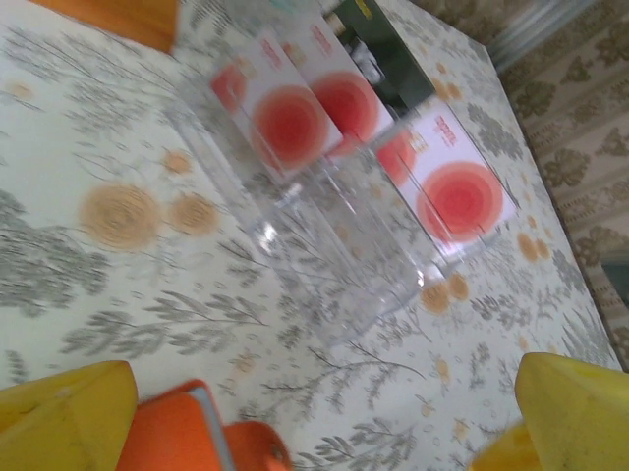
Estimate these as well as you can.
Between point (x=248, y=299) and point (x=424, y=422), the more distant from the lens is point (x=424, y=422).
